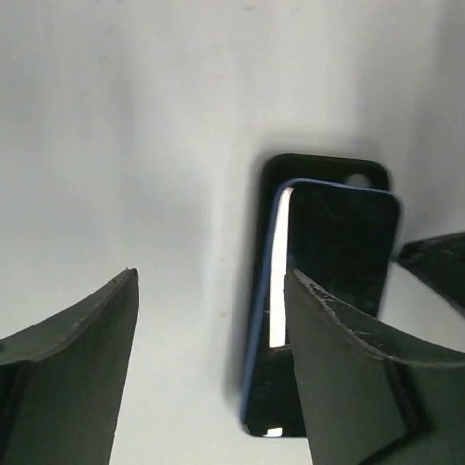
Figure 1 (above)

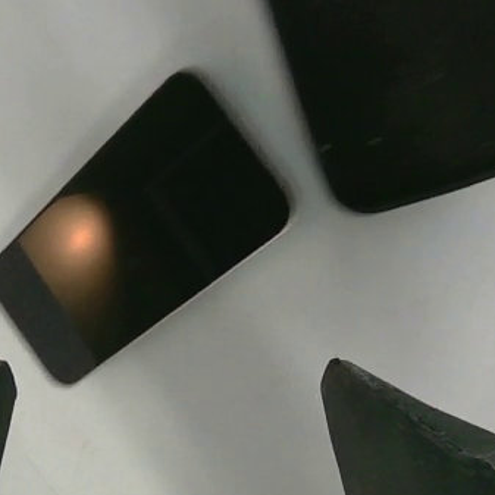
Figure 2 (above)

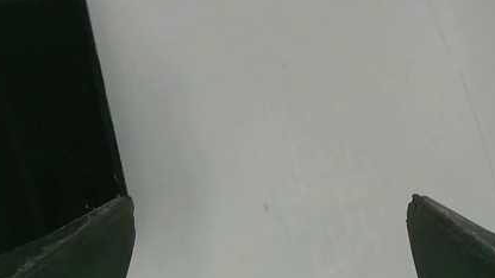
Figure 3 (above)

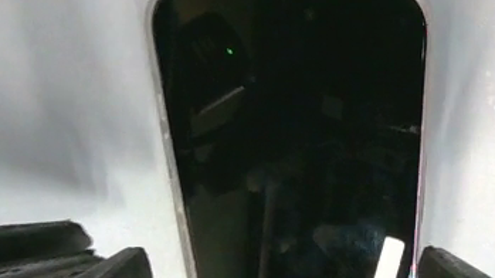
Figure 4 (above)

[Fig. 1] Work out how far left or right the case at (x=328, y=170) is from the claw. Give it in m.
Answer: 0.067 m right.
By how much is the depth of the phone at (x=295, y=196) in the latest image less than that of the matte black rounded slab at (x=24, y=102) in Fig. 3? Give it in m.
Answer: 0.079 m.
